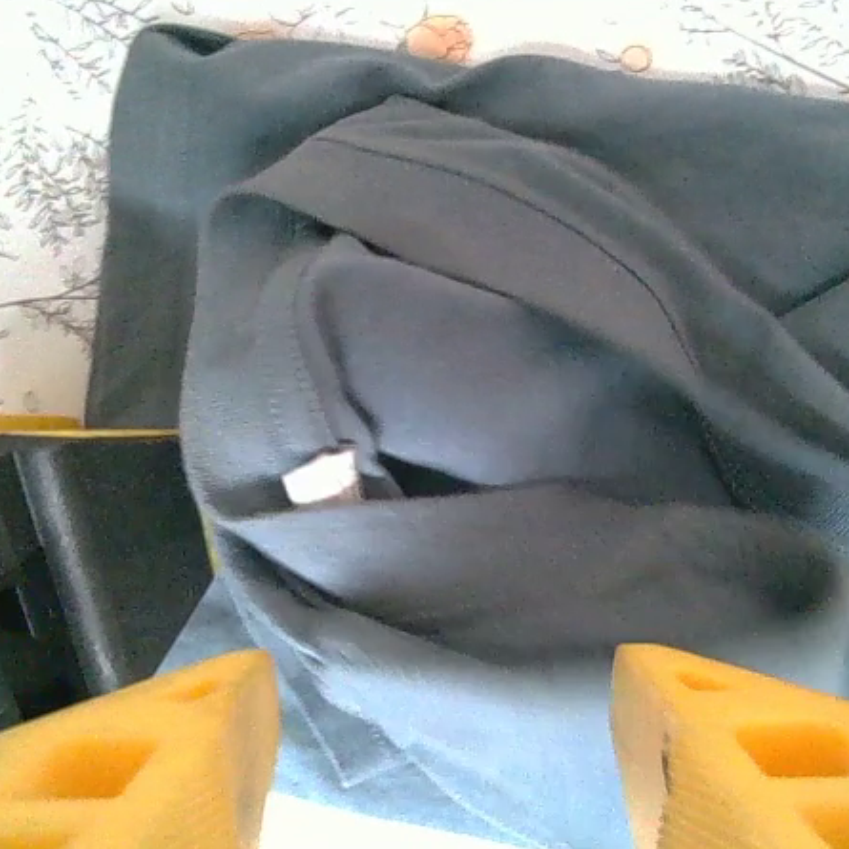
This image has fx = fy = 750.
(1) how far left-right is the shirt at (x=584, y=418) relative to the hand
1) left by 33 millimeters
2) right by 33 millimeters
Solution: 2) right by 33 millimeters
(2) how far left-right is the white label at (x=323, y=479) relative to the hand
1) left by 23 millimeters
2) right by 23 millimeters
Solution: 1) left by 23 millimeters
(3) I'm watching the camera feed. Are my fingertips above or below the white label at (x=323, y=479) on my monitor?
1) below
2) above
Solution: 1) below
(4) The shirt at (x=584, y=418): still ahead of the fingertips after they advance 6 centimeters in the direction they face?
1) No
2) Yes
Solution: 2) Yes
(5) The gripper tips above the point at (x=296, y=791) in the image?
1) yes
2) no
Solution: 1) yes
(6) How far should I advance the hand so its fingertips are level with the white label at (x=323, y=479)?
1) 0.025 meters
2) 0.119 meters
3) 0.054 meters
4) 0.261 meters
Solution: 3) 0.054 meters
